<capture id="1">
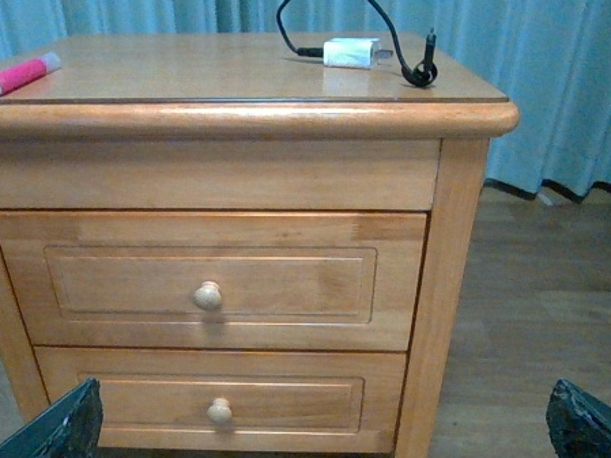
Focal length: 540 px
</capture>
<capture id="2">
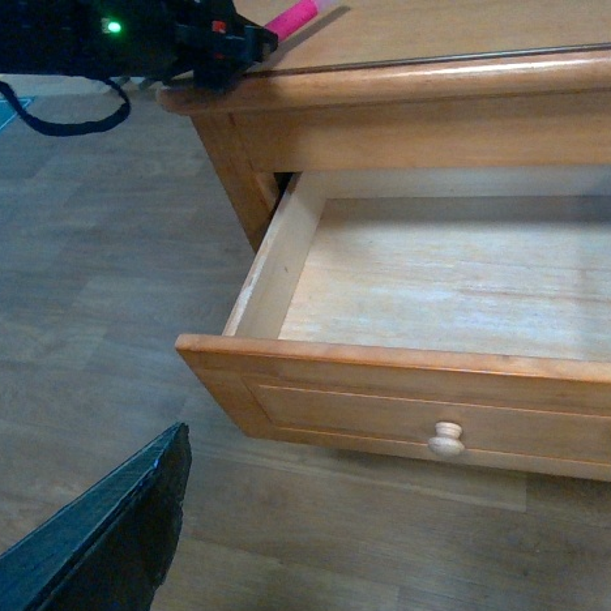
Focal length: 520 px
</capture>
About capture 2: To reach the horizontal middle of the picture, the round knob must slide left.
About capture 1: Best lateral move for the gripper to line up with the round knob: left.
